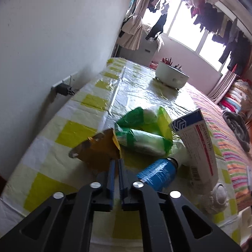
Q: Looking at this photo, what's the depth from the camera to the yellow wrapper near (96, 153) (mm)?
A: Estimated at 120mm.
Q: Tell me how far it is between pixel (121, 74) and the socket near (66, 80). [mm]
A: I'd say 298mm.
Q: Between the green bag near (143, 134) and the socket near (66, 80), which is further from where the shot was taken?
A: Farther: the socket
